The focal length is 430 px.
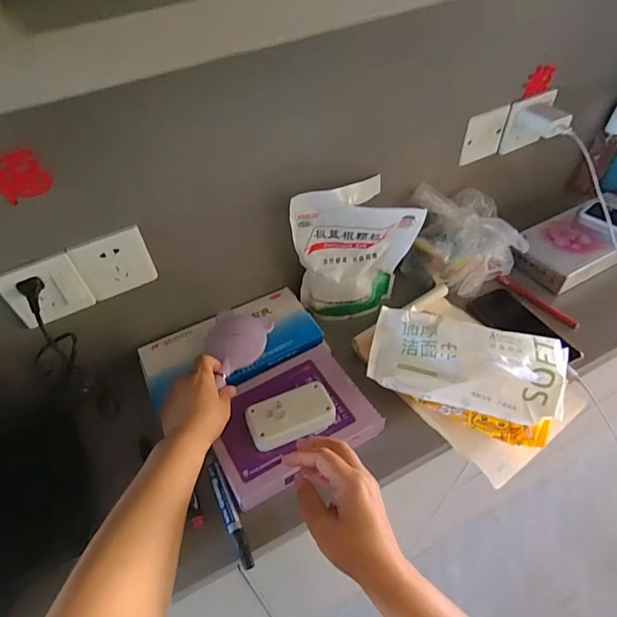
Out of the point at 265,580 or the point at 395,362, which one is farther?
the point at 265,580

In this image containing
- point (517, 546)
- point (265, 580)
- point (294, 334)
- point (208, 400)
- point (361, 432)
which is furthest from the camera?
point (517, 546)

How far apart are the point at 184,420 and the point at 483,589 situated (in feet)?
4.632

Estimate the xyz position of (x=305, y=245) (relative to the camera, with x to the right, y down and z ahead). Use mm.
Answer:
(-6, -95, 658)

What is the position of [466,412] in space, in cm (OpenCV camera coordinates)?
(20.8, 13.9, 58.2)

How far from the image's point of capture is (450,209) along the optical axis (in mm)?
762

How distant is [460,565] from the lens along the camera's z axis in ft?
4.708

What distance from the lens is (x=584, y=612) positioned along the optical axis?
1330 millimetres

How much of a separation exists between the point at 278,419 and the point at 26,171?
390 millimetres

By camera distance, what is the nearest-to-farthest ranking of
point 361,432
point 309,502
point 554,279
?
point 309,502
point 361,432
point 554,279

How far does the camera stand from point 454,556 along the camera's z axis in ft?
4.742

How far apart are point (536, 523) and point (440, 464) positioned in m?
0.546

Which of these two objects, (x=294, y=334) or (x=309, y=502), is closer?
(x=309, y=502)

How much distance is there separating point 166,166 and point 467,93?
581mm

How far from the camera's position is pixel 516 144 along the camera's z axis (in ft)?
2.683

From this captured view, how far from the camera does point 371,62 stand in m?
0.787

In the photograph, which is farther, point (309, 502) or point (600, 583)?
point (600, 583)

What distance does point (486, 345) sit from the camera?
1.898 ft

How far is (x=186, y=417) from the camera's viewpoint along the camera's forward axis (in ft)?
1.502

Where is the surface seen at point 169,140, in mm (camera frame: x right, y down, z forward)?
(-230, -276, 704)

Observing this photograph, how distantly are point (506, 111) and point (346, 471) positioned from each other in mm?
681

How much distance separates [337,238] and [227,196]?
9.81 inches

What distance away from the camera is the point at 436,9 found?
2.464 ft
